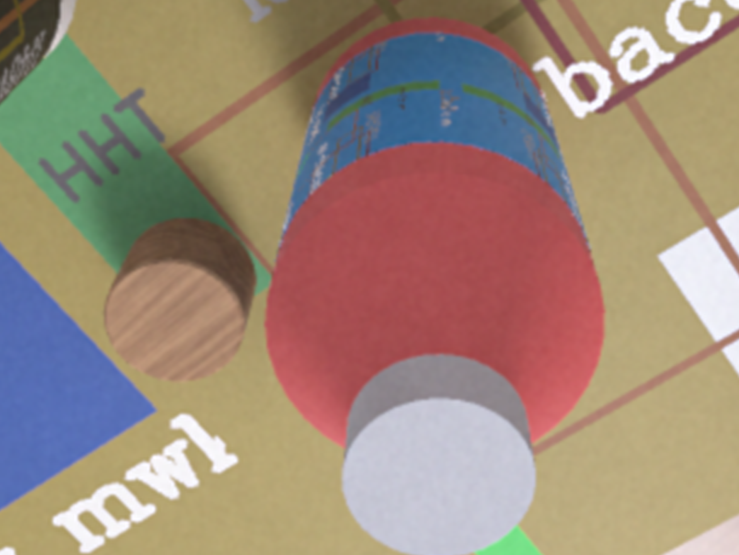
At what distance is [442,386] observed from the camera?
18.5cm

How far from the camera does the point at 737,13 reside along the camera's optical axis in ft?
1.011

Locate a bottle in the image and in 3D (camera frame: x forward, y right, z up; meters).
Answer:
(434, 284), at (0.204, 0.011, -0.001)

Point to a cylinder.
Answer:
[180,299]

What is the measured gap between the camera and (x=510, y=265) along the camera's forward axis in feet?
0.685

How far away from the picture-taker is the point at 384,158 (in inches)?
8.90

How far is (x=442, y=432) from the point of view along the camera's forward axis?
0.184 metres

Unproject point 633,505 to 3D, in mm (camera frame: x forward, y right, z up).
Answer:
(380, 83, -72)

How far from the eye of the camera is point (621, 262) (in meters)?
0.342

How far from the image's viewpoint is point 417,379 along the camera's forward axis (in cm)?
18.7

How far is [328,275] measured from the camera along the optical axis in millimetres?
214
